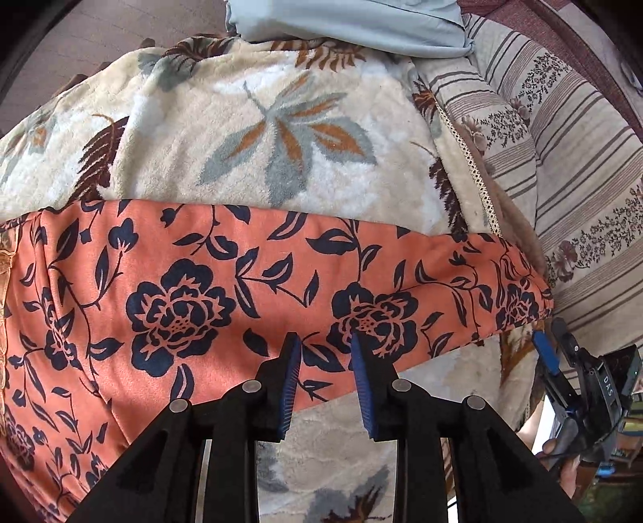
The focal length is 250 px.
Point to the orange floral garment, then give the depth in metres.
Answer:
[225, 282], 0.159 metres

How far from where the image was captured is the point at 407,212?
0.23 meters

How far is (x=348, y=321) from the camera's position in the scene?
17.4 cm

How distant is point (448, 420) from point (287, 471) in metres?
0.15

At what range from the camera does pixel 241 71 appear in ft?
0.61

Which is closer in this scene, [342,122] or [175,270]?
[175,270]

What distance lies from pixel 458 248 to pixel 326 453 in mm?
226

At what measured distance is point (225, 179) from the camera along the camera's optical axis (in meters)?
0.17

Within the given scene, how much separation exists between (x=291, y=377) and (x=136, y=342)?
0.367 ft

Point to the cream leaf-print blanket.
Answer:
[281,133]

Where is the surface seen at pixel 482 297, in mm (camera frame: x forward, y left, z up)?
(187, -139, -20)

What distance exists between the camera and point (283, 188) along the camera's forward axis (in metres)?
0.19

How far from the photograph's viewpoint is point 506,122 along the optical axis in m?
0.25

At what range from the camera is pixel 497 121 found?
0.827 ft

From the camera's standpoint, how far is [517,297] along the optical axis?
194mm

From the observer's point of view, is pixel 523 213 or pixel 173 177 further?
pixel 523 213

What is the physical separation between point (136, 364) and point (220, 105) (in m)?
0.23

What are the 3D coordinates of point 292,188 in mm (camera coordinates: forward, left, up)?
(190, 26, 69)
